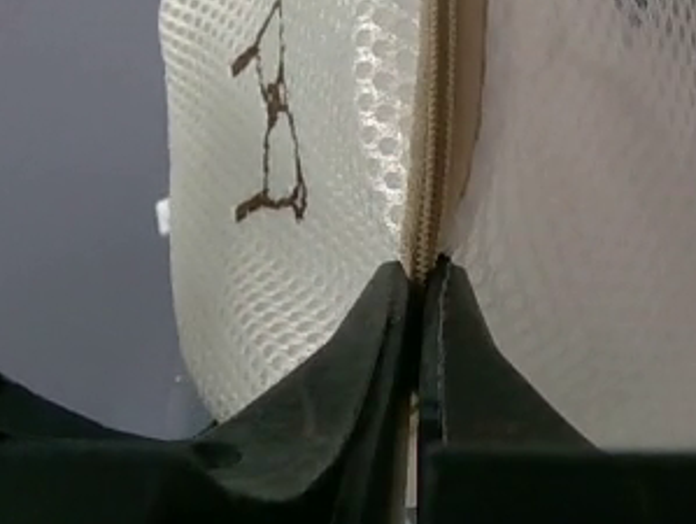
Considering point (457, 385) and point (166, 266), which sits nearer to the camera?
point (457, 385)

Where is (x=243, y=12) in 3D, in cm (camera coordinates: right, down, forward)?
(-2.3, -5.4, 19.9)

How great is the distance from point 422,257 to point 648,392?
60 mm

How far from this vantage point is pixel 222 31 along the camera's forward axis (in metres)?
0.209

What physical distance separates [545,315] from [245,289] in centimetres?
8.0

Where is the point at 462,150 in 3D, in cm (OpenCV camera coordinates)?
(1.8, -1.7, 14.0)

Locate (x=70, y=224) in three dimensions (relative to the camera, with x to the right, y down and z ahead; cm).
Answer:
(-20.4, -2.9, 71.0)

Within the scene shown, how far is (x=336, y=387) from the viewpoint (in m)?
0.094

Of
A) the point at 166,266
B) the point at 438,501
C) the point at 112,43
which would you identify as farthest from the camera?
the point at 166,266

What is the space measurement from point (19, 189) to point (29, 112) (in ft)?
0.190

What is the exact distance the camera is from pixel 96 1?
2.100ft

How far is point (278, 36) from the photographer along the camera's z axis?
18.5 centimetres

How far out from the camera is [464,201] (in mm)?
141

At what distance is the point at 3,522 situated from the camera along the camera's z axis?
3.5 cm

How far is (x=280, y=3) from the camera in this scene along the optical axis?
0.181m

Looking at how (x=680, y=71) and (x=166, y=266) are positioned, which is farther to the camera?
(x=166, y=266)

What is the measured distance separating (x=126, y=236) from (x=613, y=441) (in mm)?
603

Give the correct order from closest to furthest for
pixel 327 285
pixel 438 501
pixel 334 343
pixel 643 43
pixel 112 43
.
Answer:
pixel 438 501, pixel 334 343, pixel 643 43, pixel 327 285, pixel 112 43

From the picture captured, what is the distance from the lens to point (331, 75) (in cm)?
16.2

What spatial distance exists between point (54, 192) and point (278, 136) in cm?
54.1

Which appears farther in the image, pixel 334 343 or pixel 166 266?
pixel 166 266

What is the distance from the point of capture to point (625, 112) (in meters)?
0.150

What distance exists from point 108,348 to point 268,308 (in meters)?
0.600
